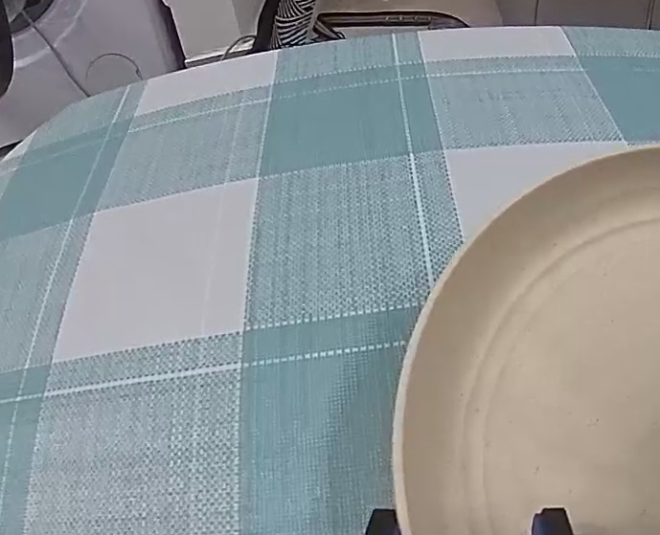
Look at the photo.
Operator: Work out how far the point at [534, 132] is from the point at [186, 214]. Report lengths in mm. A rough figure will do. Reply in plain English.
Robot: roughly 144 mm
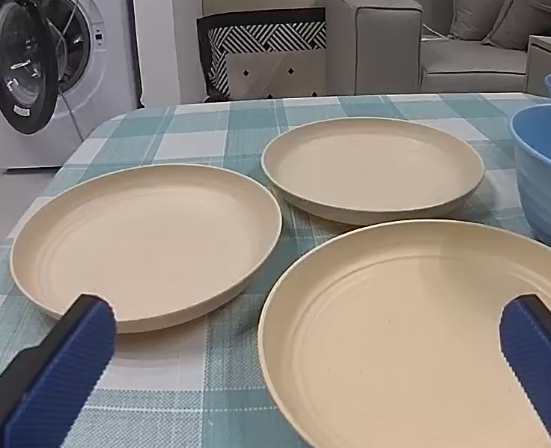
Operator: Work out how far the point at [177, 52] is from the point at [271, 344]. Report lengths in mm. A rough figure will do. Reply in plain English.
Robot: roughly 1341 mm
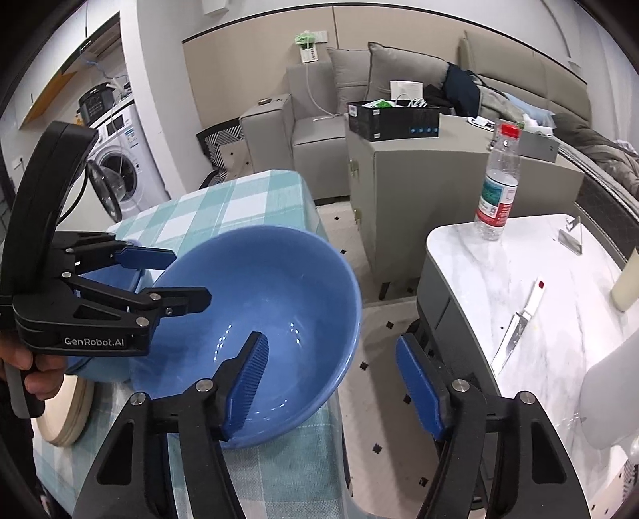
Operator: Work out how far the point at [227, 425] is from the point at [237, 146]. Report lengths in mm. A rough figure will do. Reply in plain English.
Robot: roughly 1910 mm
